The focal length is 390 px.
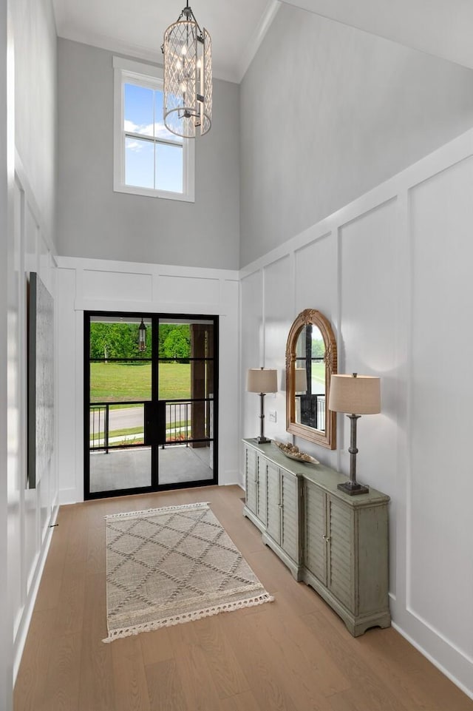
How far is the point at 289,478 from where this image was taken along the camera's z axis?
2.96 metres

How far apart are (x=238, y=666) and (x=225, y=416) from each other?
9.95ft

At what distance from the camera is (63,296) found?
169 inches

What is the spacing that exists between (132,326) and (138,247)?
950mm

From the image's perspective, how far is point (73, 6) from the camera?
4.10 m

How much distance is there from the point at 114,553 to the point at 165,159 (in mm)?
4410

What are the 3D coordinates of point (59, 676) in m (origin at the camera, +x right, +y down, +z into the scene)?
(-0.90, 1.64, 1.98)

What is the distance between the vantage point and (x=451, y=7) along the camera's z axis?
1.27 meters

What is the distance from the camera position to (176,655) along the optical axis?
2127mm

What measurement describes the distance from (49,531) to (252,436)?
223 centimetres

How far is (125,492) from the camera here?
454 cm

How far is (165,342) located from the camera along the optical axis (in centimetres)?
472

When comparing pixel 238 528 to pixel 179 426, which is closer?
pixel 238 528

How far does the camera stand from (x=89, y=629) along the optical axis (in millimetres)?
2318

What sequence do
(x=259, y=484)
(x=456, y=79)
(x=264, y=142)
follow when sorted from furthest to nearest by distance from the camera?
(x=264, y=142), (x=259, y=484), (x=456, y=79)

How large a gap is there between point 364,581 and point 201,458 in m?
2.87

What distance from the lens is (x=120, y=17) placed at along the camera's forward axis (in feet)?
14.0

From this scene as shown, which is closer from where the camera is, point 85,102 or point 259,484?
point 259,484

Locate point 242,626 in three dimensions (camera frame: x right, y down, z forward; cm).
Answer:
(3, 164, 235)

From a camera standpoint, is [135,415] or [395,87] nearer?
[395,87]

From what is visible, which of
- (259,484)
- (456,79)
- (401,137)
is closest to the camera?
(456,79)

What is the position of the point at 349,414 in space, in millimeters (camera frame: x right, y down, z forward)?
(725, 380, 2498)

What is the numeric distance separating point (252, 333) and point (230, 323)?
0.50m
